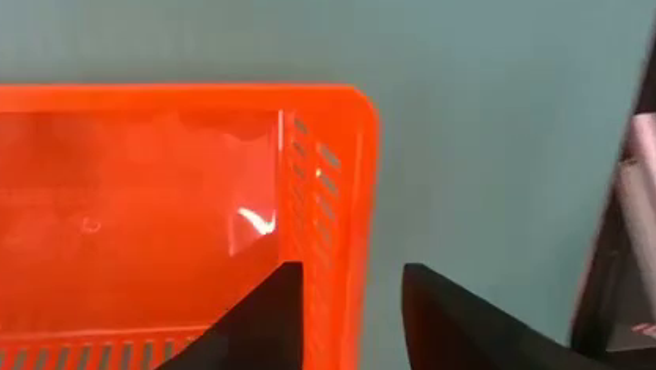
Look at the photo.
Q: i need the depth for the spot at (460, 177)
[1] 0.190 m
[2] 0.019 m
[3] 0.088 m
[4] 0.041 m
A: [1] 0.190 m
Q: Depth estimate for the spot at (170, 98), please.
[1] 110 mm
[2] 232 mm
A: [1] 110 mm
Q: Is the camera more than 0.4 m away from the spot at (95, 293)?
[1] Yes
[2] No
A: [2] No
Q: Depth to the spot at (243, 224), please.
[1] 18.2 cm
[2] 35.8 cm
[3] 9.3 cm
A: [1] 18.2 cm
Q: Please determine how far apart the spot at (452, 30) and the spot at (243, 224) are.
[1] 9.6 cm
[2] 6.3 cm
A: [1] 9.6 cm
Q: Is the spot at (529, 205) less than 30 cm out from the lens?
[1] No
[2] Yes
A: [2] Yes
